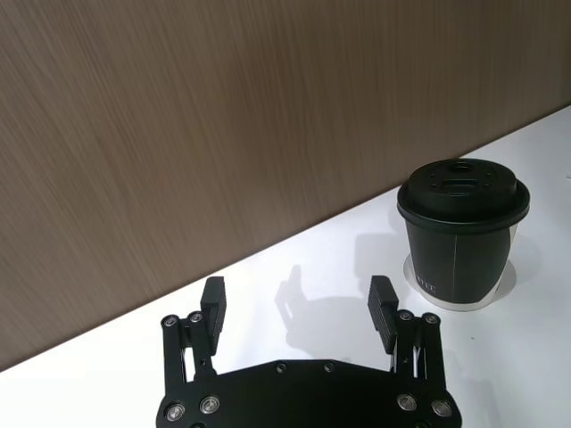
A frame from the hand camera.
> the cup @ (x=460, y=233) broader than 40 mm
yes
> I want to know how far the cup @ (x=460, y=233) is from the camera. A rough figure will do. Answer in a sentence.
The cup @ (x=460, y=233) has a depth from the camera of 23 cm.
